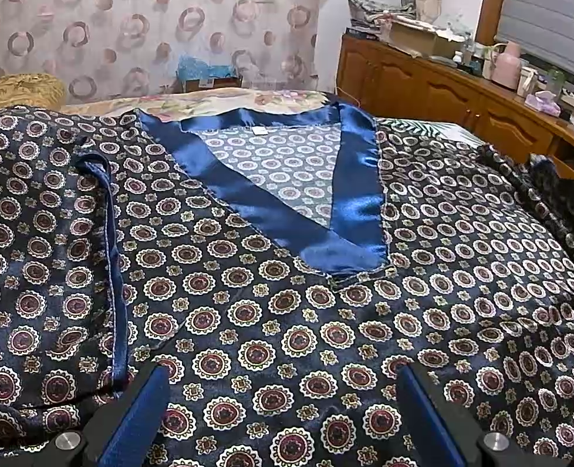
Q1. how much deeper in the frame is the point at column 171, row 74 than the point at column 165, row 388
A) 4234 mm
B) 1692 mm
C) 1070 mm
D) 2677 mm
A1. B

Q2. Estimate how far from the lens the point at column 75, row 450 is.
A) 130 mm
B) 59 mm
C) 284 mm
D) 27 mm
A2. B

Q3. I'm wondering how far the point at column 171, row 74 is from the point at column 165, row 388.
A) 2020 mm
B) 1203 mm
A3. A

Q4. What's the distance to the point at column 374, row 289 from the camera position?
A) 182 mm
B) 73 mm
C) 115 mm
D) 46 mm
A4. A

Q5. How far back from the lens is the point at column 466, row 302?
A) 98 mm
B) 181 mm
C) 53 mm
D) 29 mm
A5. B

